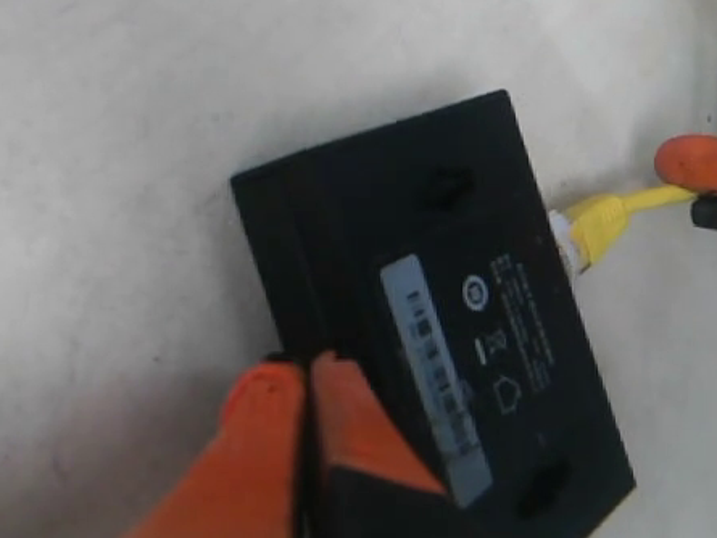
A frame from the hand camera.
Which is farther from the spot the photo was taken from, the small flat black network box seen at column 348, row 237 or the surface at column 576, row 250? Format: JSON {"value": "surface at column 576, row 250"}
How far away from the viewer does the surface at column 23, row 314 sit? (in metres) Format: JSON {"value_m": 0.11}
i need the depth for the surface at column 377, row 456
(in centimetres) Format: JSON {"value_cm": 9}
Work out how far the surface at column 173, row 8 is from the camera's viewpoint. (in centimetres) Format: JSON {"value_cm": 13}
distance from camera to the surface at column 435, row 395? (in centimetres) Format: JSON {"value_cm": 13}
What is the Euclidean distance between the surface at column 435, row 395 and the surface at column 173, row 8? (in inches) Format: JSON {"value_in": 3}
